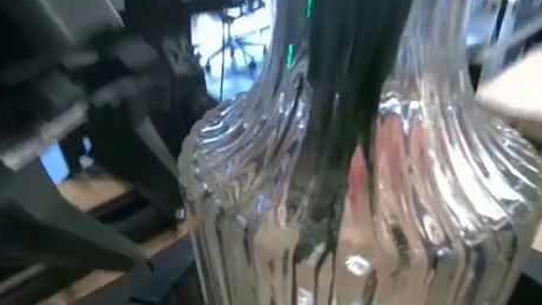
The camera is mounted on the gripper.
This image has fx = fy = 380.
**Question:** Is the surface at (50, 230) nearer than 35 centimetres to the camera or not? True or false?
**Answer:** True

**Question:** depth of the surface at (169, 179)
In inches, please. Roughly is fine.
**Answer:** 9 inches

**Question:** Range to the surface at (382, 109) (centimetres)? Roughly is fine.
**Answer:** 6 centimetres

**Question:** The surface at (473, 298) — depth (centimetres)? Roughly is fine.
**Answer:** 6 centimetres

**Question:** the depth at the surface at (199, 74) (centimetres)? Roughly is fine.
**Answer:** 38 centimetres

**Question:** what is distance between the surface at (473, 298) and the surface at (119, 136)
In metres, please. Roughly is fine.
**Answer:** 0.21 metres

